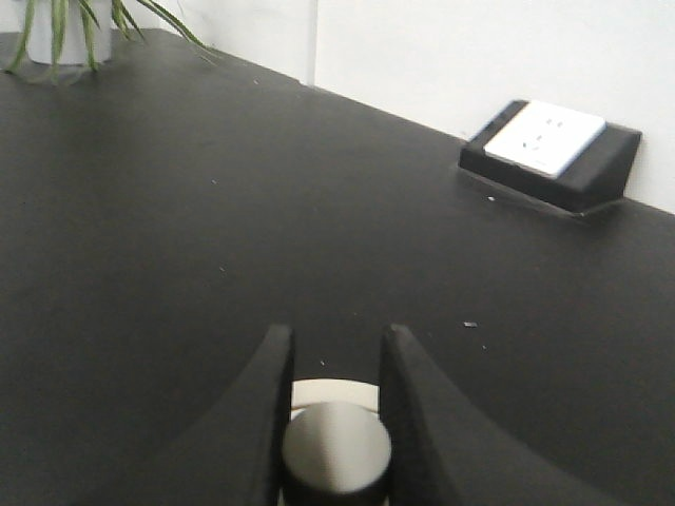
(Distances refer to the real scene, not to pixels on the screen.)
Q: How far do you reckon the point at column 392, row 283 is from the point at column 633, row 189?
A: 30.7 cm
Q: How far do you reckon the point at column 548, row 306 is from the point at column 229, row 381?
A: 21.4 cm
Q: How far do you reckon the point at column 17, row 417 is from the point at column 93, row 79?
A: 74.3 cm
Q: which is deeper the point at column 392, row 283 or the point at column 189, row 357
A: The point at column 392, row 283
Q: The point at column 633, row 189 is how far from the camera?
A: 52.0 cm
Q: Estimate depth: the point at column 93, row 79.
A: 85.9 cm
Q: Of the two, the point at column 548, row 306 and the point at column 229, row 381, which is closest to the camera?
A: The point at column 229, row 381
